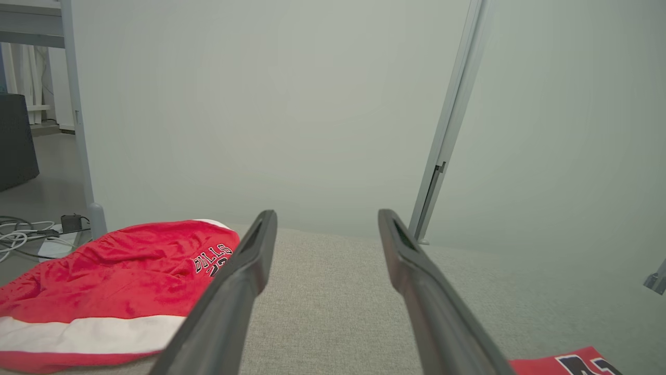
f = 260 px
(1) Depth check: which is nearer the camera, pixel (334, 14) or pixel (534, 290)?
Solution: pixel (534, 290)
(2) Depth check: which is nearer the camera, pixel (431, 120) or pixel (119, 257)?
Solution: pixel (119, 257)
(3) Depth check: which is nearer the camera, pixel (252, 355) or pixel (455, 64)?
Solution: pixel (252, 355)
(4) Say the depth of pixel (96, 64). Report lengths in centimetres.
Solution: 60.5
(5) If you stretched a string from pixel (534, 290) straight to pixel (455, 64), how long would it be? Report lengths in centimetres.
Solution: 56.5
